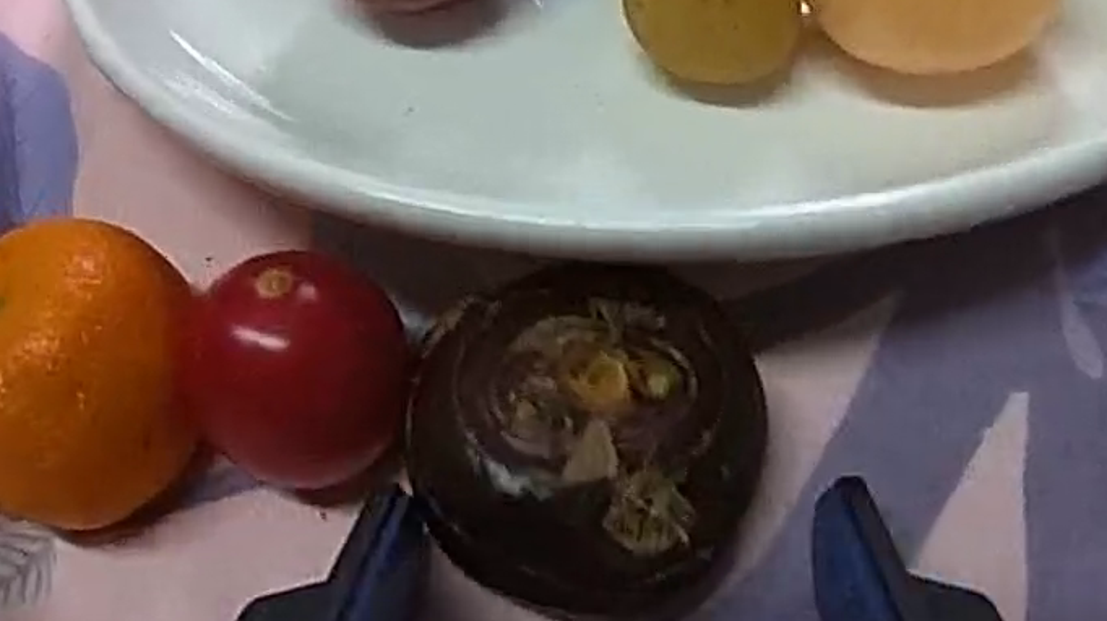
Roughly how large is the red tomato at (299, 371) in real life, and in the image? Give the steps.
Real size ≈ 3.2 cm
Edges: (289, 492), (310, 250)
Size in pixels = √((310 − 289)² + (492 − 250)²) = 243 px
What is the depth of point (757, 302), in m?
0.14
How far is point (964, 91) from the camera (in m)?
0.15
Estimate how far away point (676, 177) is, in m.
0.15
